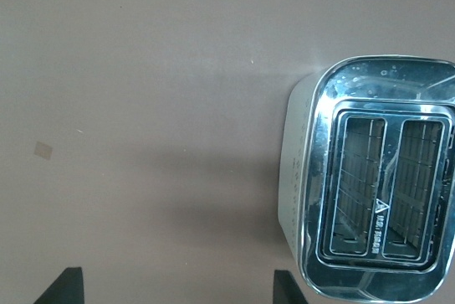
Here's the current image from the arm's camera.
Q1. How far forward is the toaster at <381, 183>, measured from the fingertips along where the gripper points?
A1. approx. 15.3 centimeters

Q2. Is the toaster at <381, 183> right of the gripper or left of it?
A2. right

